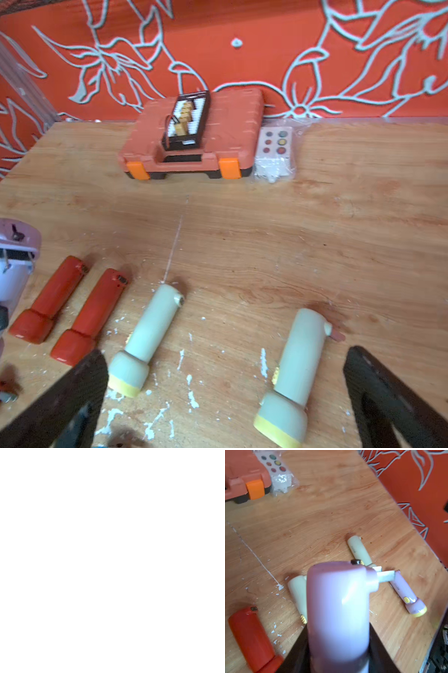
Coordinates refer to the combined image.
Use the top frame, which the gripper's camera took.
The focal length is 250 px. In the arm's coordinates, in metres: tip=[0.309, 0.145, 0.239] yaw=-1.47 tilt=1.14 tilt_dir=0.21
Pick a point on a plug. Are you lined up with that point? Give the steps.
Plug: at (13, 258)
Going straight down, the gripper lands at: (270, 401)
Offset right in the image ≈ -0.164 m
Offset up in the image ≈ 0.071 m
Image right, in the arm's axes = (cos(yaw), sin(yaw)) = (cos(-1.47), sin(-1.47)) = (0.101, -0.995)
Image up, in the arm's axes = (-sin(yaw), cos(yaw)) = (0.995, 0.101)
Move = offset right * image right + offset up * image up = -0.164 * (0.101, -0.995) + 0.071 * (0.995, 0.101) = (0.054, 0.170) m
Goal = tip + move = (0.309, 0.145) + (0.054, 0.170) = (0.363, 0.315) m
Distance to move = sqrt(0.054^2 + 0.170^2) = 0.178 m
Lined up (within 0.02 m)? 0.178 >= 0.02, so no
